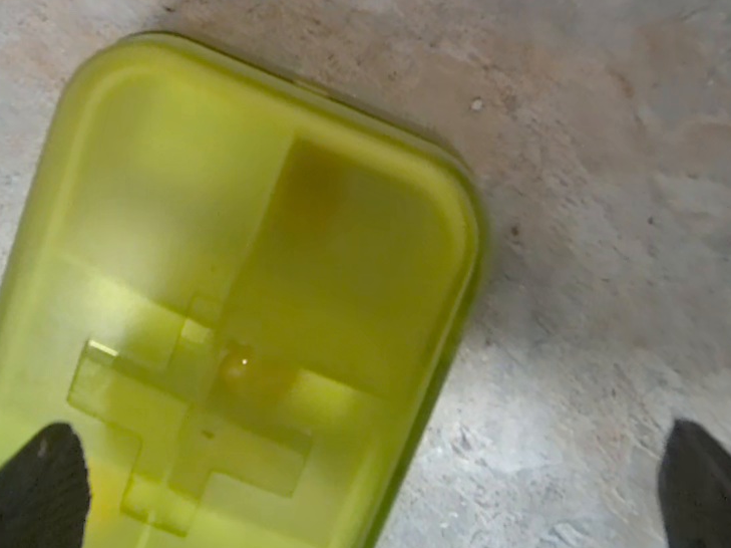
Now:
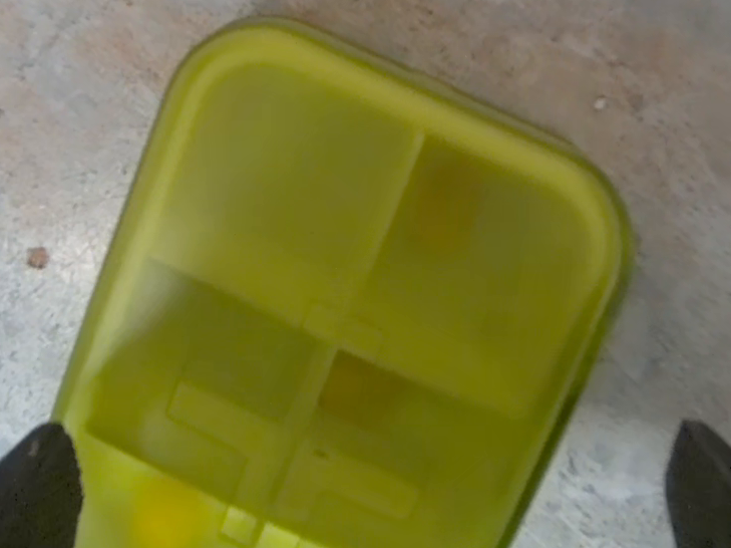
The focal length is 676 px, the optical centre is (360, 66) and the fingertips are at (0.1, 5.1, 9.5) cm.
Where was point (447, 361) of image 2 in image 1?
[327, 345]
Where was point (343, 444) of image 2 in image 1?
[232, 422]
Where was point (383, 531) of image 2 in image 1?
[272, 500]
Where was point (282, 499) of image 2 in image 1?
[177, 473]
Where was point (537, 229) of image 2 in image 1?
[404, 222]
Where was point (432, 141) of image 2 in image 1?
[300, 144]
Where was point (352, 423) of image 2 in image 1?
[239, 402]
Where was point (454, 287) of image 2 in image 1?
[332, 277]
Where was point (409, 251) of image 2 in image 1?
[287, 245]
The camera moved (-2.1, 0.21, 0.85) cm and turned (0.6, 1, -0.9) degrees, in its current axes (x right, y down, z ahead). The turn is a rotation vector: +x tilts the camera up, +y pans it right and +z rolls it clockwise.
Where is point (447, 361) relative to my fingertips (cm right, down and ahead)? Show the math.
Same point in image 1: (327, 345)
Lens distortion: small
Without the rotation = (327, 345) rotated by (-0.6, -1, 0.9) degrees = (311, 353)
Shift in x = 311 − 447 = -136 px
Pixels from centre = 311 − 360 = -49 px
Depth = (focal length × move right − pixels from centre × move ahead) ÷ shift = (676 × (-2.1) − (-49) × 0.85) ÷ (-136) = (-1419.6 − (-41.65)) ÷ (-136) = -1377.95 ÷ (-136) = 10.1 cm
Right of the camera ≈ 1.3 cm
Down from the camera ≈ 4.1 cm
Offset = (right, down, depth) − fingertips = (1.3, 4.1, 10.1) − (0.1, 5.1, 9.5) = (1.2, -1.0, 0.6) cm
Between the fingers? maybe
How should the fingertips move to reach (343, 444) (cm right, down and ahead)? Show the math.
Same point in image 1: (232, 422)
Lens distortion: small
Without the rotation = (232, 422) rotated by (-0.6, -1, 0.9) degrees = (213, 430)
Shift in x = 213 − 343 = -130 px
Pixels from centre = 213 − 360 = -147 px
Depth = (focal length × move right − pixels from centre × move ahead) ÷ shift = (676 × (-2.1) − (-147) × 0.85) ÷ (-130) = (-1419.6 − (-124.95)) ÷ (-130) = -1294.65 ÷ (-130) = 10.0 cm
Right of the camera ≈ -0.2 cm
Down from the camera ≈ 5.2 cm
Offset = (right, down, depth) − fingertips = (-0.2, 5.2, 10.0) − (0.1, 5.1, 9.5) = (-0.3, 0.1, 0.5) cm
Between the fingers? yes
